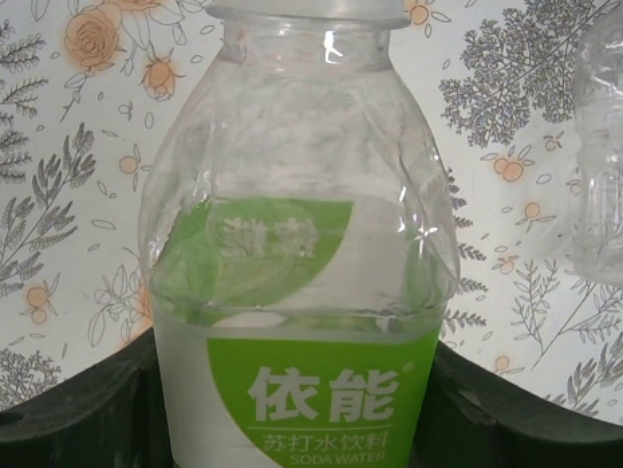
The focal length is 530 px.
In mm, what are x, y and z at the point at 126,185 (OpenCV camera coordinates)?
(-99, -26, 276)

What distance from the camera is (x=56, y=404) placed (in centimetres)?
8.0

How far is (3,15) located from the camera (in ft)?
0.856

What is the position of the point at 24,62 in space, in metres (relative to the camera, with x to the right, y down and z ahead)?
(-0.147, -0.088, 0.265)

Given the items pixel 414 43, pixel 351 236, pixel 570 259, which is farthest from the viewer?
pixel 570 259

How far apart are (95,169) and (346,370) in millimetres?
228

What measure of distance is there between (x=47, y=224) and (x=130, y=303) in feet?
0.201

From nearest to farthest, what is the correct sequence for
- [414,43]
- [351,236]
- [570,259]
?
[351,236] → [414,43] → [570,259]

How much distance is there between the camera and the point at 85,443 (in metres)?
0.070

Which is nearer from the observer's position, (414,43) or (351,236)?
(351,236)

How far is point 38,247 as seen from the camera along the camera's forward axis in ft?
0.910

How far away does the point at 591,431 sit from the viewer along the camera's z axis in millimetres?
68

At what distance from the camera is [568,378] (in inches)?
12.17

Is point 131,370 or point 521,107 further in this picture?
point 521,107

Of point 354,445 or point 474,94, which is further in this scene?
point 474,94

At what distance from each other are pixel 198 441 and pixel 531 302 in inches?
9.87

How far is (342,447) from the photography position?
9.6 cm

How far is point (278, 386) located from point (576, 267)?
0.859 ft

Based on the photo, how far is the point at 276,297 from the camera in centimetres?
8.5

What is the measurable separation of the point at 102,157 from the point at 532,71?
0.759 feet

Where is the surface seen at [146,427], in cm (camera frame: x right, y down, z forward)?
(-3.1, 3.7, 9.7)

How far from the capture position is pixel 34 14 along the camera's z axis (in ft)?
0.859

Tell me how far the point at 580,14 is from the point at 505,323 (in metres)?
0.169
